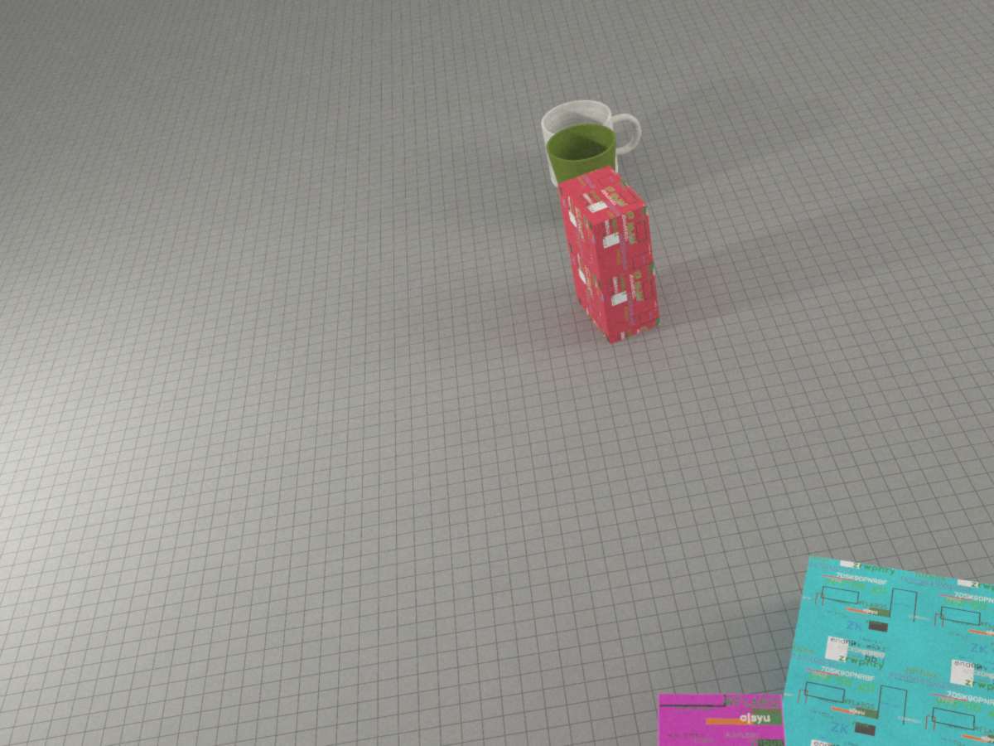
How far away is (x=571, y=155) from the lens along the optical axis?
1.365 meters

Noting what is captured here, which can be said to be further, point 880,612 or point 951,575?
point 951,575

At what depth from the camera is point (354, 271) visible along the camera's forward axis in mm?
1380

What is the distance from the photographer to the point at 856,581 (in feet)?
2.769

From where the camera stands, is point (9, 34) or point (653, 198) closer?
point (653, 198)

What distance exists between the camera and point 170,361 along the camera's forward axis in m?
1.312

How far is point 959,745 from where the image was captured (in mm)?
736

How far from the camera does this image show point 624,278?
44.79 inches

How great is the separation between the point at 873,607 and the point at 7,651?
78.4 cm

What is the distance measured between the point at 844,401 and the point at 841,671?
34.4cm

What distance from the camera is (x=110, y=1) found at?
2261 mm

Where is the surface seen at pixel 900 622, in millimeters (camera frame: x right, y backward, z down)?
(303, -811, 188)

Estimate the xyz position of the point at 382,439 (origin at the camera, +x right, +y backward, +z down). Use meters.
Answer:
(-0.122, -1.144, 0.071)

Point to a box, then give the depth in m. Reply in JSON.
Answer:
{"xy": [610, 253], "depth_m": 1.110}

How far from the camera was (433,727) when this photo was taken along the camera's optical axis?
2.902 feet

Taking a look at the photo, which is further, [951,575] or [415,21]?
[415,21]

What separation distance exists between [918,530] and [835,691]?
0.220m

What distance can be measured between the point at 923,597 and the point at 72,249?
1.233 metres
